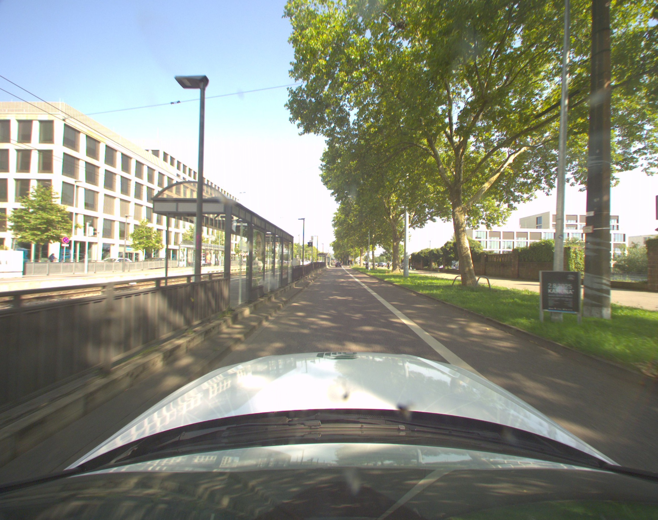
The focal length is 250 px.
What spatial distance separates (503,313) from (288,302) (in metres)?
6.41

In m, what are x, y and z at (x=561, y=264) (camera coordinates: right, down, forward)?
(5.15, 0.13, 5.57)

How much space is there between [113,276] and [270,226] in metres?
12.2

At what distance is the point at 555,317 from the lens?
556cm

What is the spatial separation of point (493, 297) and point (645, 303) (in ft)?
17.2

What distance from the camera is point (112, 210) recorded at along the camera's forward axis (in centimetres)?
3900

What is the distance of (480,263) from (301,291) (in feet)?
75.1

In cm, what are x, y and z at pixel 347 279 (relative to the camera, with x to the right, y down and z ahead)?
(120, 172, 2068)

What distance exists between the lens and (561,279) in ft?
17.7

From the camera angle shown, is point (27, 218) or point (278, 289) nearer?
point (278, 289)

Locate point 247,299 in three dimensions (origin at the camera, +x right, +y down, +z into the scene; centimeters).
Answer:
(-240, 113, 685)

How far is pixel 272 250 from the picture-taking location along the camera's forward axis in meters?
9.76

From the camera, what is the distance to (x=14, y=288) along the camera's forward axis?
33.0 feet

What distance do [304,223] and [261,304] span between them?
13.0m

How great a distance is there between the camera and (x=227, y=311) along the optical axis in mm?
5434

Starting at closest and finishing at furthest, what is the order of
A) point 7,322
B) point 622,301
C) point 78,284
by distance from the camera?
point 7,322, point 622,301, point 78,284

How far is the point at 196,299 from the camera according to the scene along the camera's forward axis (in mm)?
4259

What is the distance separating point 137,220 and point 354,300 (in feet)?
136

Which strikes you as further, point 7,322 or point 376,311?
point 376,311

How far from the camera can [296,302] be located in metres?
9.00

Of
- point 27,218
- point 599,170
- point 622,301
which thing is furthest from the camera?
point 27,218

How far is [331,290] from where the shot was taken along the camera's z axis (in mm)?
12549

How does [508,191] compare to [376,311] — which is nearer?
[376,311]
